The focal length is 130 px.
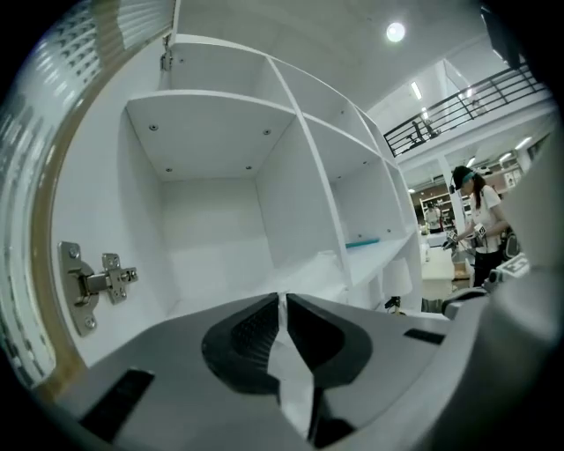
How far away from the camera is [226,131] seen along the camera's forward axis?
20.8 centimetres

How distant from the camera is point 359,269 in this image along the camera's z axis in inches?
9.59

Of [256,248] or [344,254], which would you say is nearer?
[344,254]

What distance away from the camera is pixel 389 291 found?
508 mm

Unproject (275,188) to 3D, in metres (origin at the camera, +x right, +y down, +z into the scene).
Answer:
(-0.013, -0.090, 0.305)

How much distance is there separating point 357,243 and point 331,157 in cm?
34.5

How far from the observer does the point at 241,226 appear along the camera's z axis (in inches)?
14.15

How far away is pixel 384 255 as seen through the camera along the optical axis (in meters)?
0.288

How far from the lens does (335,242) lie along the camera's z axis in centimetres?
18.5

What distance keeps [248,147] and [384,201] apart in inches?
19.39

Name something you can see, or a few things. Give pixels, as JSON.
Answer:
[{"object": "metal hinge", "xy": [92, 283]}]

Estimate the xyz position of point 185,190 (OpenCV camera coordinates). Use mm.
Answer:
(-254, -95, 305)

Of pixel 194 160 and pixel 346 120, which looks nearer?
pixel 194 160

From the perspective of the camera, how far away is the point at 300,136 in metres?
0.205

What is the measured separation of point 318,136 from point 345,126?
382 millimetres

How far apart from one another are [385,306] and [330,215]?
0.740 m

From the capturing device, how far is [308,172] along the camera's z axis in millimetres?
207

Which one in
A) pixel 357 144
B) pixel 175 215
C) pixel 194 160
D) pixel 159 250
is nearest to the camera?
pixel 159 250
